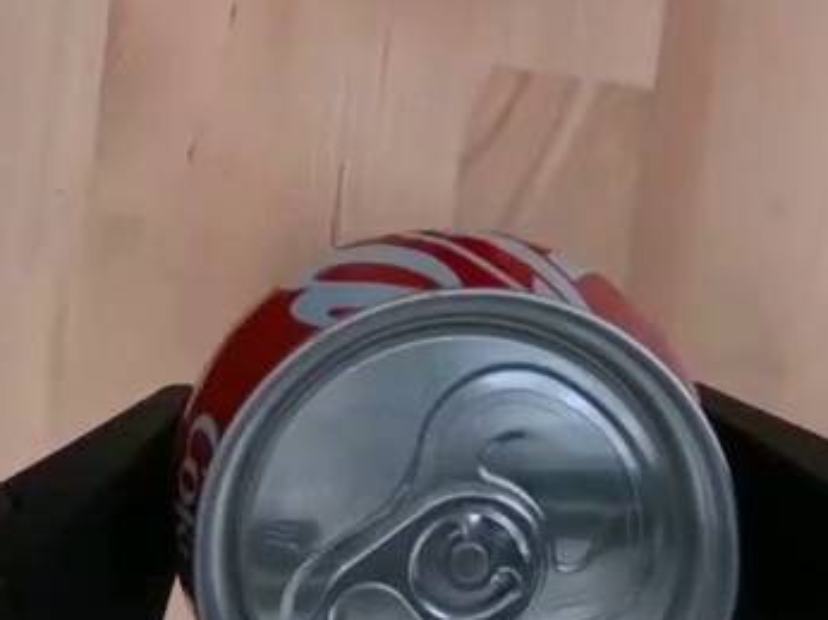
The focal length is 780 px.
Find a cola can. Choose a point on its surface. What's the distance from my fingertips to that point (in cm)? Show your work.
Where the fingertips would meet: at (443, 413), depth ≈ 10.9 cm
Cola can: at (458, 515), depth ≈ 7.5 cm
Ahead = object depth − fingertip depth = 7.5 − 10.9 = -3.4 cm
Right of the fingertips ≈ -0.2 cm
Down from the fingertips ≈ 0.4 cm
Distance = √(ahead² + right² + down²) = √((-3.4)² + (-0.2)² + 0.4²) = 3.4 cm
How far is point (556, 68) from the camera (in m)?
0.196
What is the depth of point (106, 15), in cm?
19.4
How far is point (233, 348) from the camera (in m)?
0.086
